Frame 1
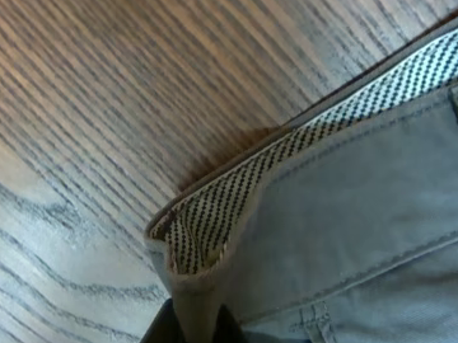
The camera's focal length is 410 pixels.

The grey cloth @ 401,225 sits 4.8 inches from the camera.
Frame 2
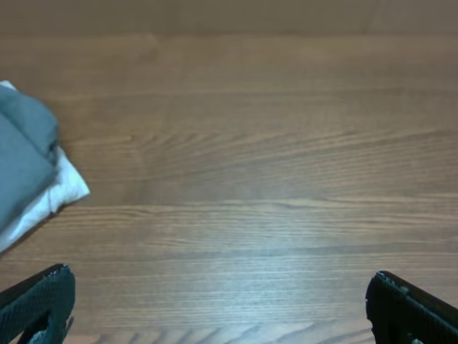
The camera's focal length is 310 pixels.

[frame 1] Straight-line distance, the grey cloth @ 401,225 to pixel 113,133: 3.4 inches.
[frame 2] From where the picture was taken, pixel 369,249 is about 16.6 inches away.
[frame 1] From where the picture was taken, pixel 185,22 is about 4.4 inches away.
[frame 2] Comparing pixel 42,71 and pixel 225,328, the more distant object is pixel 42,71.
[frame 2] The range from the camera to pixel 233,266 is 15.7 inches.
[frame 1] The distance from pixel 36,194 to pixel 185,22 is 2.7 inches.
